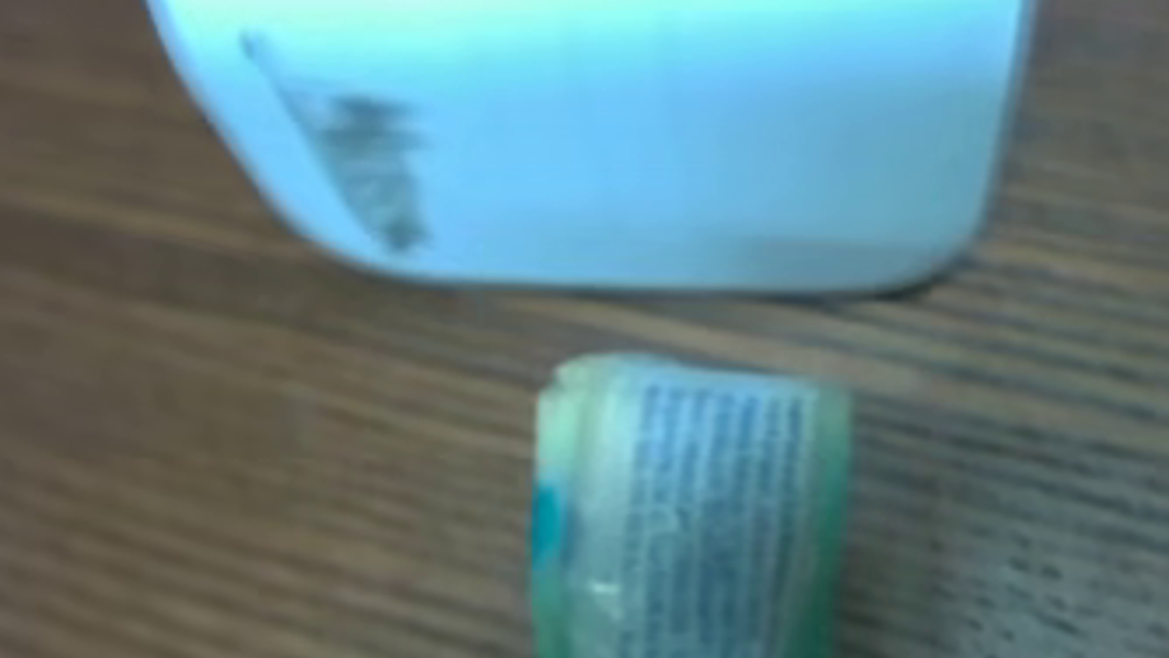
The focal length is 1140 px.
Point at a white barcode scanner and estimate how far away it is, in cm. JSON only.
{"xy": [593, 29], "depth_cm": 11.1}
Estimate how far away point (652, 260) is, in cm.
14.8
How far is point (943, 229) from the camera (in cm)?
13.7
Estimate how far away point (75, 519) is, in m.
0.159
